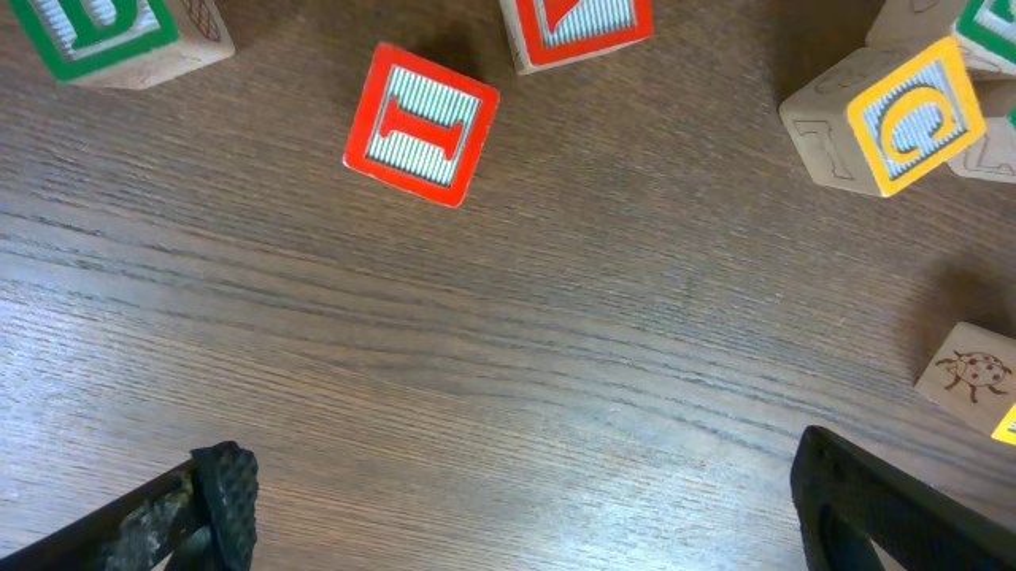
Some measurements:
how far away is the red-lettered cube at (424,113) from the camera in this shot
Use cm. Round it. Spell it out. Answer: Twelve centimetres.
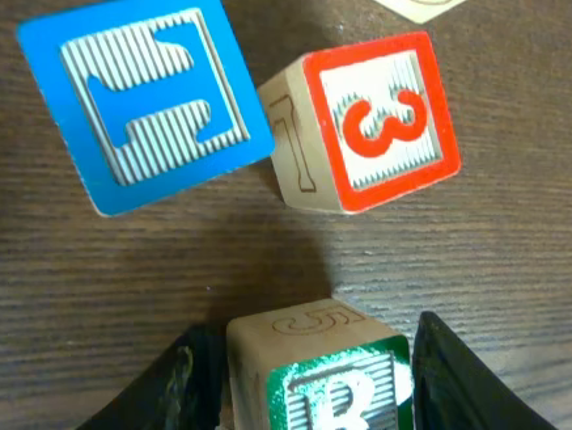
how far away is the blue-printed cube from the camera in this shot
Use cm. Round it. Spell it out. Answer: Seven centimetres.
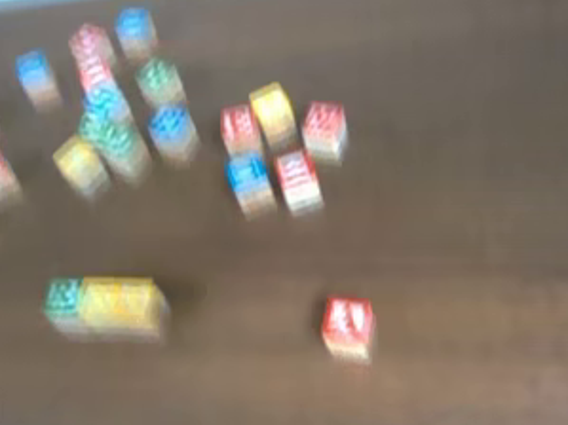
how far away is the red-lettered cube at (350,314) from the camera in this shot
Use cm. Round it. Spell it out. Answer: Forty-four centimetres.
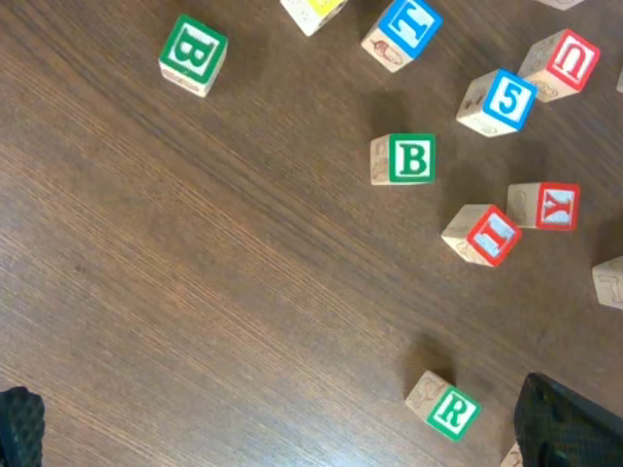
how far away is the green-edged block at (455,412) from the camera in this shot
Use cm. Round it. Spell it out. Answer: Thirty centimetres.
